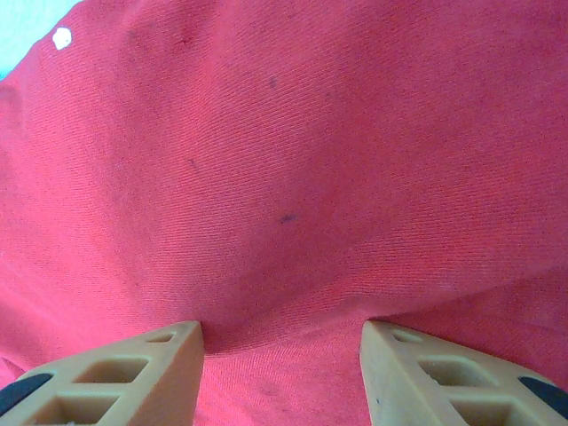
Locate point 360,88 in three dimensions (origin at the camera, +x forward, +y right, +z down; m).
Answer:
(0.068, 0.015, -0.024)

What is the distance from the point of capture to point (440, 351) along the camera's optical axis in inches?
2.88

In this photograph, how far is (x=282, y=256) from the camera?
0.084 meters

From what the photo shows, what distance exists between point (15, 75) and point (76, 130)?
2.8 centimetres

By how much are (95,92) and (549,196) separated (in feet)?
0.333

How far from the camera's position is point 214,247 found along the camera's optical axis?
3.38 inches

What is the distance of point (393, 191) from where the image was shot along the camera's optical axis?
0.243 ft

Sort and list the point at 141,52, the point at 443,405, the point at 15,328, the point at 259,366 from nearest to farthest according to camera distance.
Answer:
the point at 443,405 → the point at 141,52 → the point at 259,366 → the point at 15,328

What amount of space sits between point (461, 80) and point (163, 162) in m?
0.068

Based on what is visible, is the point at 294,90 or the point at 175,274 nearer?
the point at 294,90

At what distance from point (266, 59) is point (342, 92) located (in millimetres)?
17

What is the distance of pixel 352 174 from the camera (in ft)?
0.246

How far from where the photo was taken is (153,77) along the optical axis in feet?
0.269

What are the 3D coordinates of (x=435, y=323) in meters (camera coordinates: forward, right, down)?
(0.083, 0.036, 0.027)

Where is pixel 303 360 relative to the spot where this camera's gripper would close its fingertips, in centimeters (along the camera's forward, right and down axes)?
(0.3, 0.5, 0.8)

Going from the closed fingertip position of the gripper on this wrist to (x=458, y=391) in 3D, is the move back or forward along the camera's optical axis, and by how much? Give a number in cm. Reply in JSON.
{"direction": "back", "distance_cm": 3.4}

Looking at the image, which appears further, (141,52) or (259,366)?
(259,366)

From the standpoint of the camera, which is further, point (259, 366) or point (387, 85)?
point (259, 366)

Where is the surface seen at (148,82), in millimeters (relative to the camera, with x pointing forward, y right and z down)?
(83, -32, -30)

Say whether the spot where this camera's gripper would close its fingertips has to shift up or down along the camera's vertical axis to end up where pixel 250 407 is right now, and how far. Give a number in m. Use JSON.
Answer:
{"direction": "down", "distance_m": 0.031}

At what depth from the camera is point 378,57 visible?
65mm

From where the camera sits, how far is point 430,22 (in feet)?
0.202

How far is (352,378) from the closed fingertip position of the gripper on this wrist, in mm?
23

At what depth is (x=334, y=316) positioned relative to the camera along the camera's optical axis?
0.086 meters

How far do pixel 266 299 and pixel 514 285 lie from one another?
5.6 cm

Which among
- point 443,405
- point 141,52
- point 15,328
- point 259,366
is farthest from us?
point 15,328
